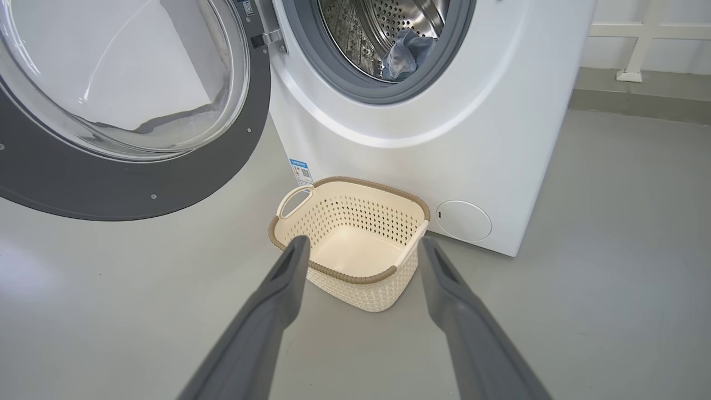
Depth reading at the white washing machine @ (444, 127)? [centimetres]
41.7 cm
What's the distance to the cream basket @ (356, 288) from the camera position? [centimetres]
38.6 cm
I want to know how far the clothes @ (407, 52) is from the camera. [centimetres]
47.6 cm
Find out if the point at (621, 357) is farther than 77 cm from the camera
Reply YES or NO.
NO
The point at (465, 16) — depth? [centimetres]
32.1 cm
What distance is the point at (284, 236) from the camera at? [centimetres]
53.7 cm
How far back from the point at (150, 275) is the point at (199, 211) along the optical axis? [centimetres]
16.8 cm
